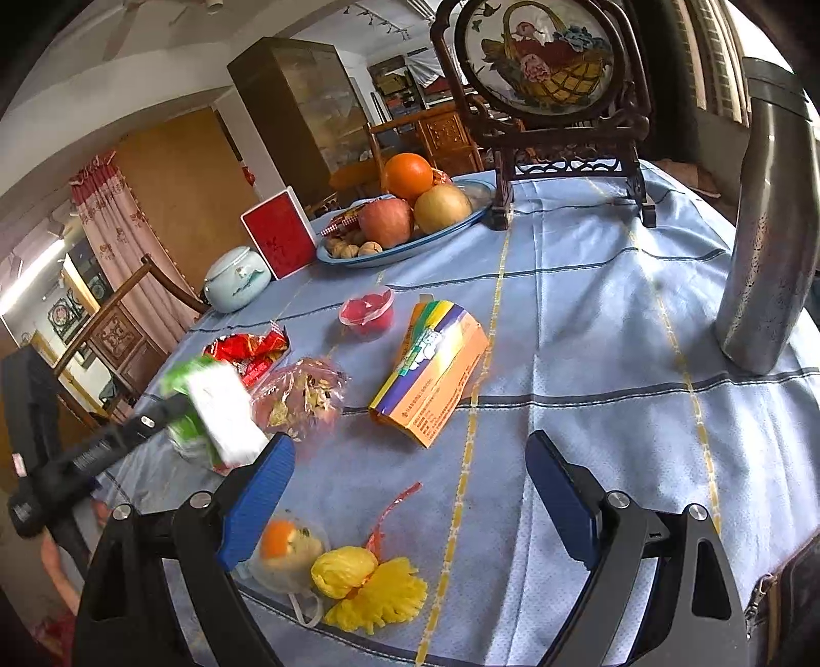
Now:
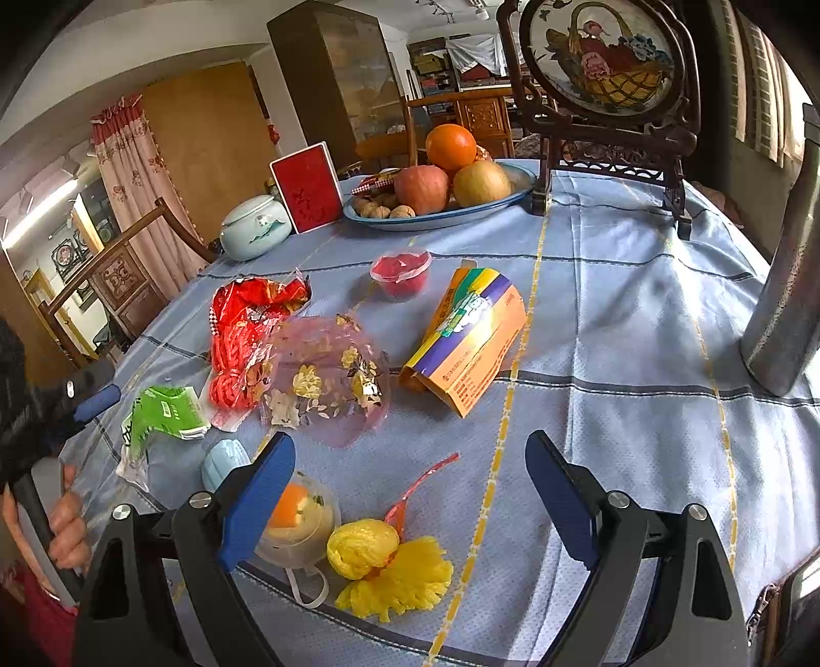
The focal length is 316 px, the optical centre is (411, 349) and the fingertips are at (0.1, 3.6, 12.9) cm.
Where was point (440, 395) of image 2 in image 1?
[403, 430]
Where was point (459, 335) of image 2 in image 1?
[415, 372]
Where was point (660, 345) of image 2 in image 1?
[624, 347]
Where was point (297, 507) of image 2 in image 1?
[287, 539]
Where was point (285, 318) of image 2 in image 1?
[268, 368]
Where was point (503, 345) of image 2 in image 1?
[463, 372]
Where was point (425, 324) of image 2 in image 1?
[392, 361]
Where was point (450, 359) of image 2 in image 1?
[408, 396]
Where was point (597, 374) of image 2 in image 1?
[558, 388]
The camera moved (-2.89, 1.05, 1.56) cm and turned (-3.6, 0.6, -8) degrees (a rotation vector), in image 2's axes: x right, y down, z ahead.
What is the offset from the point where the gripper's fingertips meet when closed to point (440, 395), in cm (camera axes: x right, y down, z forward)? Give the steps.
Same point in image 1: (403, 430)
Lens distortion: small
Corrected for the turn = (403, 430) rotated by (3.6, -0.6, 8) degrees = (390, 407)
Parallax in x = 390 - 440 = -50 px
Pixels from centre = 390 - 411 = -21 px
Depth = (focal length × move right - pixels from centre × move ahead) / parallax = (316 × (-2.89) - (-21) × 1.56) / (-50) = (-913.24 - (-32.76)) / (-50) = -880.48 / (-50) = 17.6 cm
Right of the camera = (x - centre x) × depth / focal length = (440 - 411) × 17.6 / 316 = 1.6 cm
Down from the camera = (y - centre y) × depth / focal length = (395 - 349) × 17.6 / 316 = 2.6 cm
From the fingertips = (right, down, depth) - fingertips = (1.6, 2.6, 17.6) - (0.1, 3.6, 12.9) = (1.5, -1.0, 4.7) cm
Is that point where the fingertips would close? no
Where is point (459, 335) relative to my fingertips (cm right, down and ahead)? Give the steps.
Same point in image 1: (415, 372)
Lens distortion: small
Corrected for the turn = (415, 372) rotated by (3.6, -0.6, 8) degrees = (410, 352)
Parallax in x = 410 - 459 = -49 px
Pixels from centre = 410 - 411 = -1 px
Depth = (focal length × move right - pixels from centre × move ahead) / parallax = (316 × (-2.89) - (-1) × 1.56) / (-49) = (-913.24 - (-1.56)) / (-49) = -911.68 / (-49) = 18.6 cm
Right of the camera = (x - centre x) × depth / focal length = (459 - 411) × 18.6 / 316 = 2.8 cm
Down from the camera = (y - centre y) × depth / focal length = (335 - 349) × 18.6 / 316 = -0.8 cm
From the fingertips = (right, down, depth) - fingertips = (2.8, -0.8, 18.6) - (0.1, 3.6, 12.9) = (2.7, -4.4, 5.7) cm
Is that point where the fingertips would close? no
